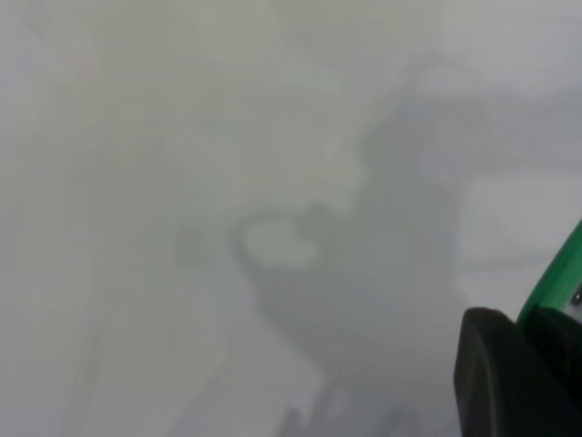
Input: Where along the depth axis is the spot at (127, 41), counting from the camera (inches)? Just the number.
Output: 15.1
Input: Where along the depth axis is the spot at (326, 235), counting from the camera (inches)? Just the number.
Output: 13.5
Input: Where along the depth axis is the spot at (543, 401), counting from the camera (inches)? Just the number.
Output: 3.4
Input: Where along the depth axis is the spot at (282, 293), counting from the camera (inches)? Just the number.
Output: 12.8
Input: Where along the depth axis is the spot at (345, 13), counting from the camera (inches)? Just the number.
Output: 16.4
Input: Where along the depth axis is the spot at (317, 172), counting from the camera (inches)? Just the number.
Output: 14.1
Input: Please compute the straight-line distance between the spot at (326, 235) and the spot at (317, 172). Report lengths in inches. Just the number.
Output: 1.7
